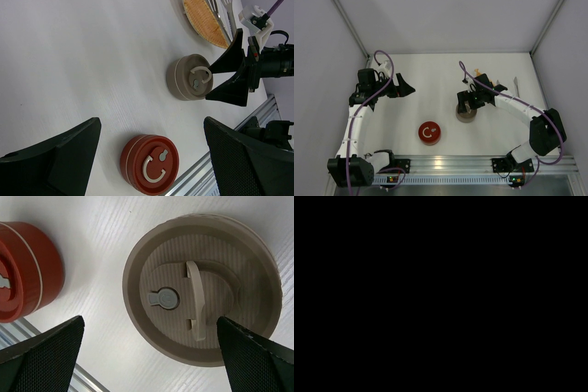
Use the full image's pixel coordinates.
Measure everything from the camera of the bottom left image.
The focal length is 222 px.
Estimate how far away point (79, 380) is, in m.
0.345
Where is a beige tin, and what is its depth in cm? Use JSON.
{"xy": [202, 287], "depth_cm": 14.3}
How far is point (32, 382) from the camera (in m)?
0.086
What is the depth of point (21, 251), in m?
0.230
